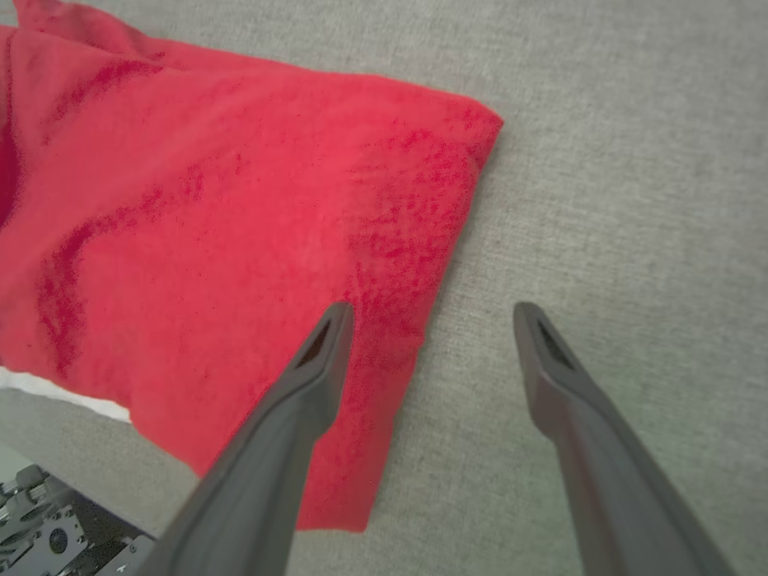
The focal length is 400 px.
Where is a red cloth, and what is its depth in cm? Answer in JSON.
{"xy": [215, 221], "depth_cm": 14.6}
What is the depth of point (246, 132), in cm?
14.6
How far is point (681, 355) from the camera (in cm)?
12.9
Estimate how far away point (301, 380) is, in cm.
8.0
